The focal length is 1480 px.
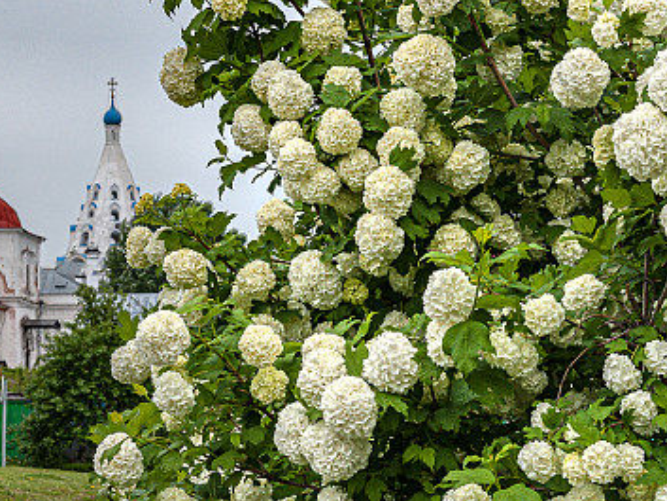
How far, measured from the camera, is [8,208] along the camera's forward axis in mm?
64408

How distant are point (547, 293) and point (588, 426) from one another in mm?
436

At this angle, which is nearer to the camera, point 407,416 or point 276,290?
point 407,416

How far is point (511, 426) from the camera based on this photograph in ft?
14.3

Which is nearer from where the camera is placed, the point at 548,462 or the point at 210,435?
the point at 548,462

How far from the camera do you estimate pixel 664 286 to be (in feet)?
13.1

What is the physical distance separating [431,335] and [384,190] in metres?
0.77

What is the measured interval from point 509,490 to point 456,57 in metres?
1.75

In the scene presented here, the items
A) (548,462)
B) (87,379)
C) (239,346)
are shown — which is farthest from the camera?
(87,379)

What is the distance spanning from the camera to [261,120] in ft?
17.6

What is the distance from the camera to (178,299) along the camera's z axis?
5237mm

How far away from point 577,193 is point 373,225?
79 cm

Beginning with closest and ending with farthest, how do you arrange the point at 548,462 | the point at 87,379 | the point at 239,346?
the point at 548,462 < the point at 239,346 < the point at 87,379

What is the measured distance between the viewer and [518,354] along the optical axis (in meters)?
4.00

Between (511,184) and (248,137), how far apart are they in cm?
97

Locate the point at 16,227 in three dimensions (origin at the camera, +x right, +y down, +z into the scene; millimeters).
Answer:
(-13553, -959, 63651)

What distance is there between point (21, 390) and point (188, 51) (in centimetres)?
4472

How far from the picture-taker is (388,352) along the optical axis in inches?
154

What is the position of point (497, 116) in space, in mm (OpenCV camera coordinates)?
(540, -440, 4850)

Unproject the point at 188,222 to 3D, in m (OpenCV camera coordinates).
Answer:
(-0.53, -0.10, 5.40)

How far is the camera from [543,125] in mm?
4642

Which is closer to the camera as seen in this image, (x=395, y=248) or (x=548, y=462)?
(x=548, y=462)

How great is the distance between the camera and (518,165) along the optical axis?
5.17m
